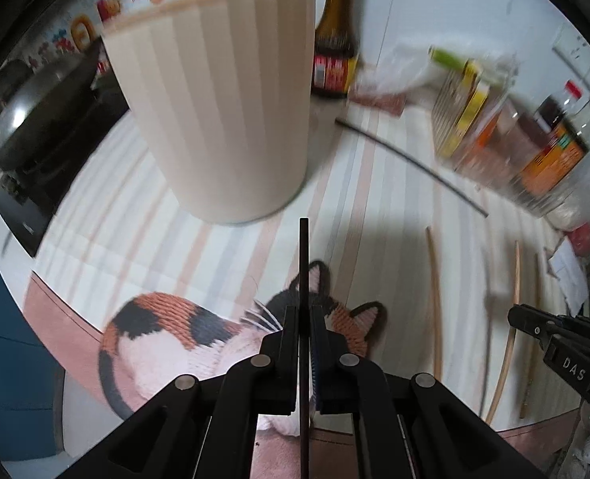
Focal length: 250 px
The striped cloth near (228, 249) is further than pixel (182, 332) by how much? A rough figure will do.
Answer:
4 centimetres
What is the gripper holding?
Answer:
The gripper is holding a thin black stick that looks like a chopstick.
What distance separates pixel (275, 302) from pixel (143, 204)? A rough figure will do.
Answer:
20 centimetres
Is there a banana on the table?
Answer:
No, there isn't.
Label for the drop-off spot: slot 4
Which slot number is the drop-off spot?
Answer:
Slot 4
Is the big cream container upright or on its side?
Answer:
The big cream container is standing upright.
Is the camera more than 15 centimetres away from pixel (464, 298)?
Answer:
Yep
